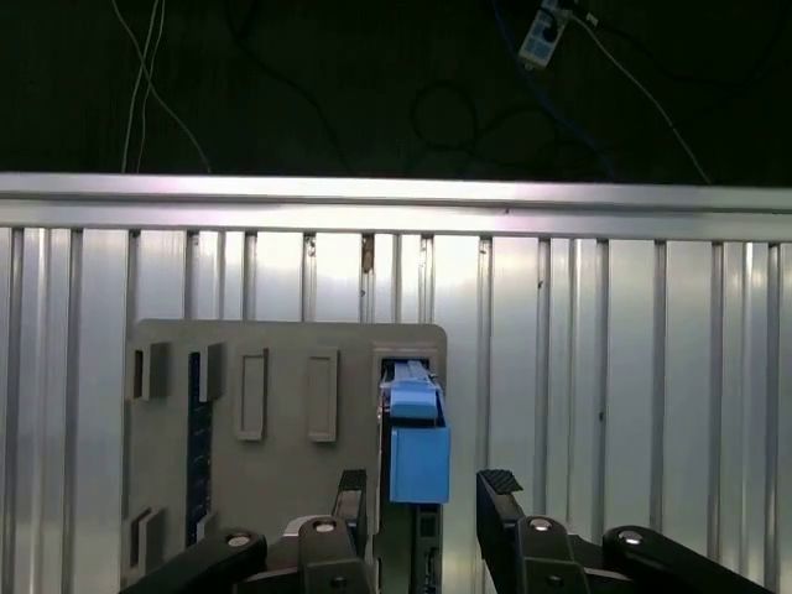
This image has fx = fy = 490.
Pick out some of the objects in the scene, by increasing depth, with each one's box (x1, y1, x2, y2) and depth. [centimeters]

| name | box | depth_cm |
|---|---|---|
| blue plastic clip | [384, 360, 450, 504] | 17.1 |
| gray plastic panel | [123, 321, 446, 582] | 31.4 |
| white power strip | [519, 0, 569, 69] | 116.9 |

